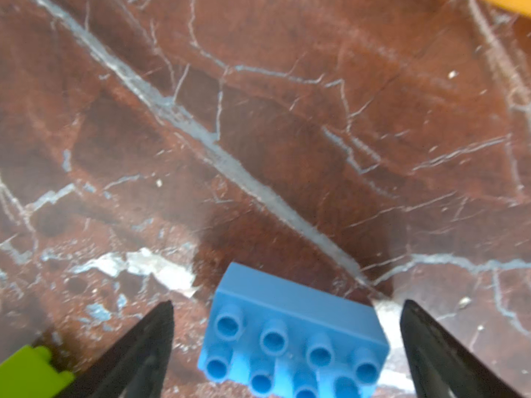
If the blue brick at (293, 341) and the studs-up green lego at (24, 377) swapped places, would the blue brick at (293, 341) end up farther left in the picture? yes
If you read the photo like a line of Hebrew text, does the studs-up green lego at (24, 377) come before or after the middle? after
